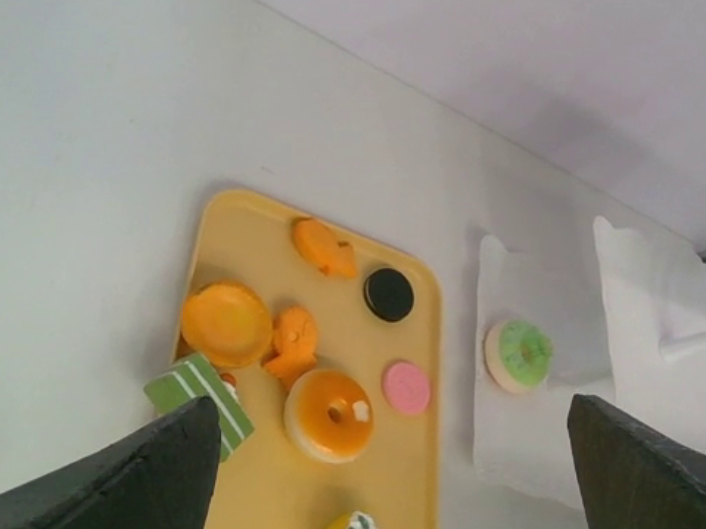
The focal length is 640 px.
If the arm on the image's right takes whichever of the two is further right, which does it take, the pink round or the striped green block at (192, 382)? Return JSON.
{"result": "the pink round"}

Sorting the striped green block at (192, 382) and the pink round by pixel x in ascending order, which comes first, the striped green block at (192, 382) or the pink round? Return JSON.
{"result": "the striped green block"}

